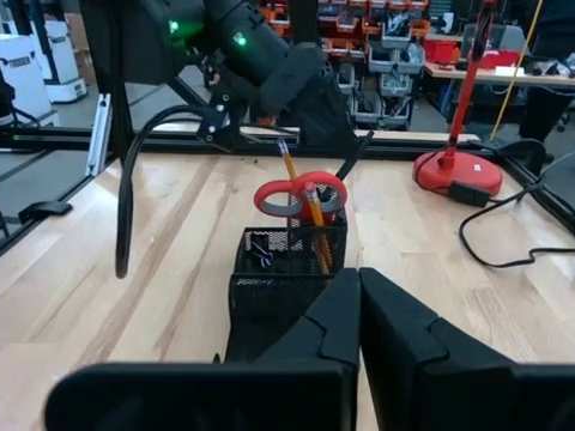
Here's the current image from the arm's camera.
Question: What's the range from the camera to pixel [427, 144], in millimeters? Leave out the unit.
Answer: 754

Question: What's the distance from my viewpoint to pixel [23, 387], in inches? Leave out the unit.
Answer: 12.2

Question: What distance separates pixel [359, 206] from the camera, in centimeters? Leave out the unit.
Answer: 56.6

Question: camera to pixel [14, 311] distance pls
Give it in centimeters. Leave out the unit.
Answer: 38.1

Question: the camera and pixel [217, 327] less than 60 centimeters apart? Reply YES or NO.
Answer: YES

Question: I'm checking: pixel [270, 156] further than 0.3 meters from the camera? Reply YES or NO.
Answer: YES

